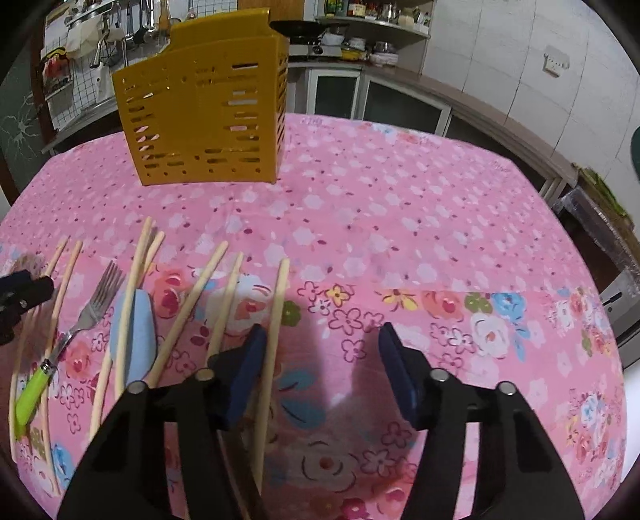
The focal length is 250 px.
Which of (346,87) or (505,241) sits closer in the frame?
(505,241)

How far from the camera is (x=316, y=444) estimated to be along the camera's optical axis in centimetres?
9.3

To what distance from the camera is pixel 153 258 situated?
146mm

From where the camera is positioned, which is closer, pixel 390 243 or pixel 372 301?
pixel 372 301

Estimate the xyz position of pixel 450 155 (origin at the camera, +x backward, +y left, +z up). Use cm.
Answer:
(-30.0, -18.9, 15.8)

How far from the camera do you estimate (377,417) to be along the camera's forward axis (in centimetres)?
10.3

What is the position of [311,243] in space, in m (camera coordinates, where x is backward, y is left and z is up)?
(-0.167, 0.006, 0.013)

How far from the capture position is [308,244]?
0.166 m

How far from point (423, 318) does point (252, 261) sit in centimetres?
11.3

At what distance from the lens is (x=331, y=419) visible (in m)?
0.101

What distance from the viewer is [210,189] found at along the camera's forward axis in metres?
0.197

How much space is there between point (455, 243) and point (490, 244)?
0.046 meters

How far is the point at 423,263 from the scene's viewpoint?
16.6 cm

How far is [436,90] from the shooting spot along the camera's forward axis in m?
0.744

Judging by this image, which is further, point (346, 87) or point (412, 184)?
point (346, 87)

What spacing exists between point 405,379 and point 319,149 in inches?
9.67

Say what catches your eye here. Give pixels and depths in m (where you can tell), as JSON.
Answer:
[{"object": "chopstick", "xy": [274, 340], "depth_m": 0.122}, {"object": "green handle", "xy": [32, 396]}, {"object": "light blue spoon", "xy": [133, 340], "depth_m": 0.104}]

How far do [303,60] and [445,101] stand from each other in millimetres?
647
